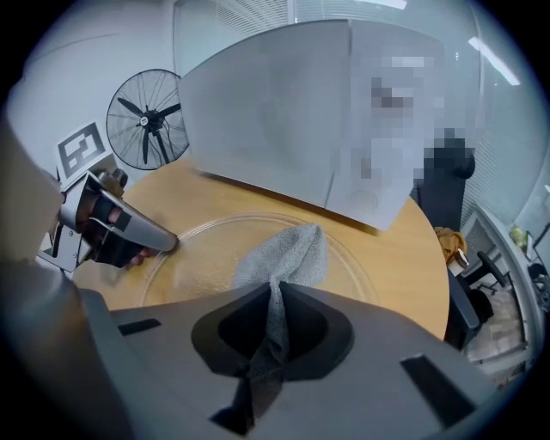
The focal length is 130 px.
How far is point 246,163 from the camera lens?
0.719 feet

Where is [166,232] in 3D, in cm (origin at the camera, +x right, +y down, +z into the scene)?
(-13.2, 1.5, 12.9)

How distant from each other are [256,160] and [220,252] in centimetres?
15.3

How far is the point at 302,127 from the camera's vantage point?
138 millimetres

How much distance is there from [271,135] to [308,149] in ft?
0.187

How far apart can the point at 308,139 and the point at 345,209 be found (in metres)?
0.105

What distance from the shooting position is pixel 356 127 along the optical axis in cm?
10.6

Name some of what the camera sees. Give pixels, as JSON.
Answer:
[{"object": "grey cloth", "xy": [289, 253]}]

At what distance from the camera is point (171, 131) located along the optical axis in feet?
2.380

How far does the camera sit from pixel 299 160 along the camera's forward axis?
16.6 cm

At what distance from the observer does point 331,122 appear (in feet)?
0.384

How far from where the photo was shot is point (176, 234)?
180 mm

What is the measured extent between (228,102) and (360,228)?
0.951 feet

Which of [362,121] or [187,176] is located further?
[187,176]

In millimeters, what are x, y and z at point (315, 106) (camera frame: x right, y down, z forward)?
(44, -126, 114)

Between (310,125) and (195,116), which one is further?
(195,116)

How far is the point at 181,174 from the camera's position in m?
0.376

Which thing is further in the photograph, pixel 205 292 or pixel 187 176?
pixel 187 176
